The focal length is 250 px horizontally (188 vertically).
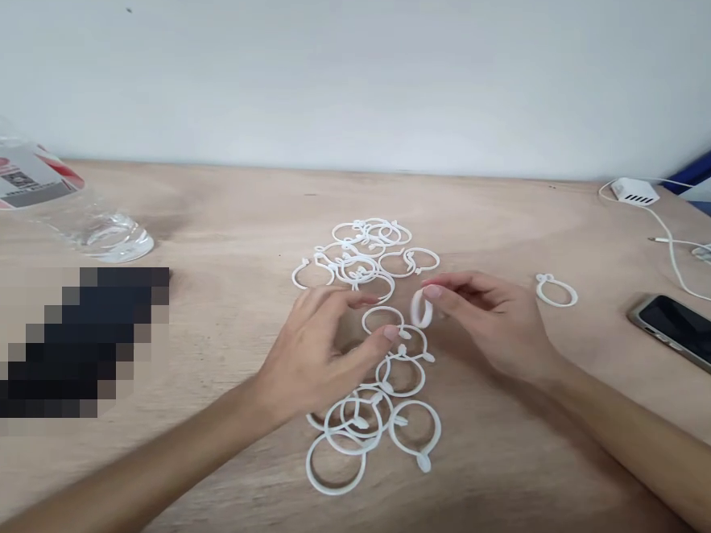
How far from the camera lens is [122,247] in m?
0.29

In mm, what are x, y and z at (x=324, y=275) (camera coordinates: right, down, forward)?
(-37, 15, 302)

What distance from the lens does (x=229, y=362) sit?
0.760ft

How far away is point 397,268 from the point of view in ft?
1.05

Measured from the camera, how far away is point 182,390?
214 millimetres

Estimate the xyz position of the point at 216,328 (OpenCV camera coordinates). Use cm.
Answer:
(-13.4, 8.0, 25.0)

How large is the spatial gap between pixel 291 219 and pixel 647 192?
643mm

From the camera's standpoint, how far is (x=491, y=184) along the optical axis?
1.455 ft

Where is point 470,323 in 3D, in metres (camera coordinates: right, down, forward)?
(0.084, 0.055, 0.178)

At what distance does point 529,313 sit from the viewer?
174 mm

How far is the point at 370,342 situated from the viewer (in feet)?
0.57

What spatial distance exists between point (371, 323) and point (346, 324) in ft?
0.09

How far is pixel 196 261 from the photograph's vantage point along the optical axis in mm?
304

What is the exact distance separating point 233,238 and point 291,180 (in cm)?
16.8

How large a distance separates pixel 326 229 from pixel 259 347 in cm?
20.6

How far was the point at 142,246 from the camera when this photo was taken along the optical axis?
29.9 centimetres
